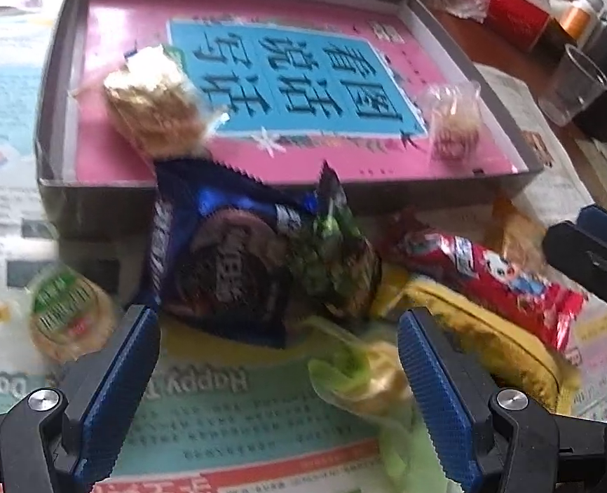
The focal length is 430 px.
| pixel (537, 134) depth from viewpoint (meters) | 0.371 |
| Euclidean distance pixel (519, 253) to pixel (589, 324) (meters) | 0.102 |
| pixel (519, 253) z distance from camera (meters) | 0.237 |
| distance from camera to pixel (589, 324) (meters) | 0.265 |
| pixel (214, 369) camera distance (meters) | 0.174 |
